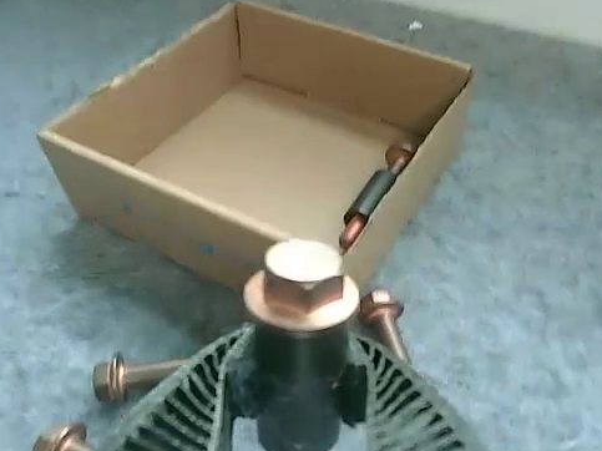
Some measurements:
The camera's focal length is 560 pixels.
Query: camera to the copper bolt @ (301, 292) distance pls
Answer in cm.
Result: 9.2 centimeters.
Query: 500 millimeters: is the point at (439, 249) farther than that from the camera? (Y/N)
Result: N.
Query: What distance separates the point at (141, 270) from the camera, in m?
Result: 0.267 meters.
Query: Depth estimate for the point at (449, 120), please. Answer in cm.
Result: 26.9 centimeters.
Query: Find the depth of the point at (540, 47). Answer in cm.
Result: 39.9 centimeters.
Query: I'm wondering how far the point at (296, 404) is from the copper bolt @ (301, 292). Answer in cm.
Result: 2.3 centimeters.
